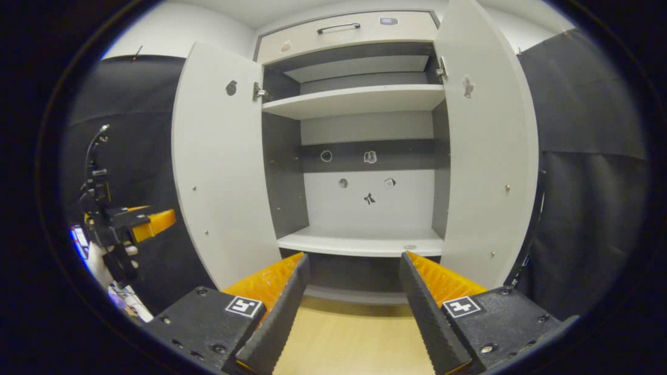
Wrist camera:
The shoe cabinet seen at [360, 100] is it farther from camera than the spot at [475, 240]? Format: JSON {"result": true}
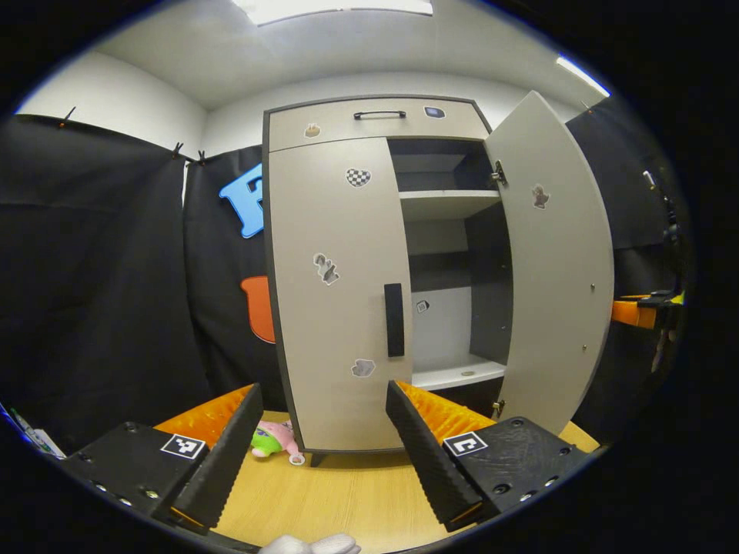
The white shelves seen at [449, 203] is it farther from camera than the shoe cabinet seen at [369, 122]? Format: JSON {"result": true}
